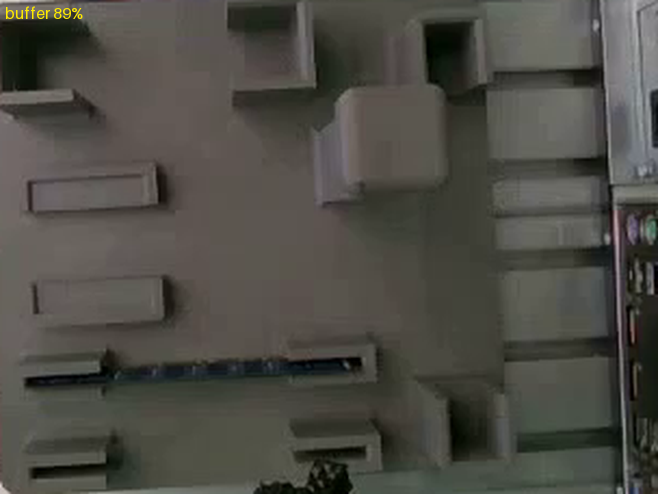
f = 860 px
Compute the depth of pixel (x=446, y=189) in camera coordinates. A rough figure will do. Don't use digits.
thirty-eight centimetres

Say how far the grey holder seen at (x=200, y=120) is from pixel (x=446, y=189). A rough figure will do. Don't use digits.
eleven centimetres

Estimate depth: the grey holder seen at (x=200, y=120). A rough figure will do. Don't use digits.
thirty-six centimetres

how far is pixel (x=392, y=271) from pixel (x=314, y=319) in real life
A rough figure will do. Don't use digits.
four centimetres

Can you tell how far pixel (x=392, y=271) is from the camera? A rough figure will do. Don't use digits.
thirty-eight centimetres

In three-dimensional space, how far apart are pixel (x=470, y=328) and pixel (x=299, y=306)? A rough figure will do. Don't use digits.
eight centimetres

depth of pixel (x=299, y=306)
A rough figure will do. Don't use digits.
thirty-seven centimetres

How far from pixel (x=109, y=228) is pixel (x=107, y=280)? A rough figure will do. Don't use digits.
two centimetres

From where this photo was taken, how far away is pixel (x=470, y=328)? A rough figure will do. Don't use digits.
thirty-eight centimetres

